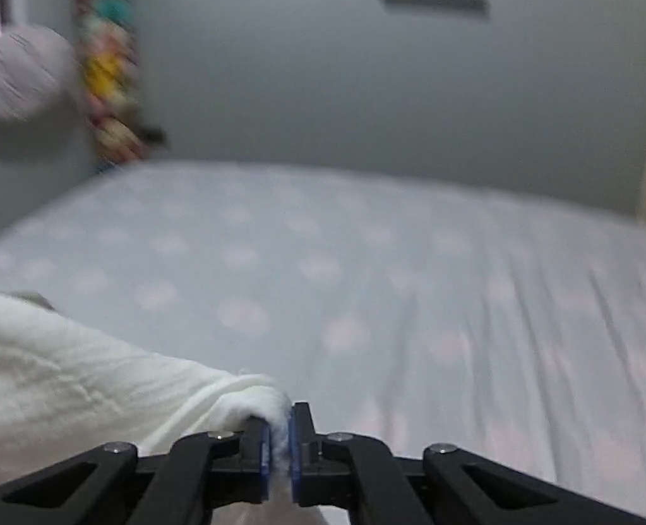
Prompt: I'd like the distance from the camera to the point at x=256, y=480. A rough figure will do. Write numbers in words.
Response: three inches

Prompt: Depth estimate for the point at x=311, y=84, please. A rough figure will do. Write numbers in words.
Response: seventy-two inches

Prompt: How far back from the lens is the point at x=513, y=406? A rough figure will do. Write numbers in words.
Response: twenty inches

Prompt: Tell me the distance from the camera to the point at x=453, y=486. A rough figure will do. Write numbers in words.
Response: three inches

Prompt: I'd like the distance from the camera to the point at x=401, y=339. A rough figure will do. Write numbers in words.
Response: twenty-five inches

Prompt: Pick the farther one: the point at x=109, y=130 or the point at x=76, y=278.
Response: the point at x=109, y=130

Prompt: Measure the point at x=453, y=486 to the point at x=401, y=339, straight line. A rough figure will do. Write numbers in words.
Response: twenty-two inches

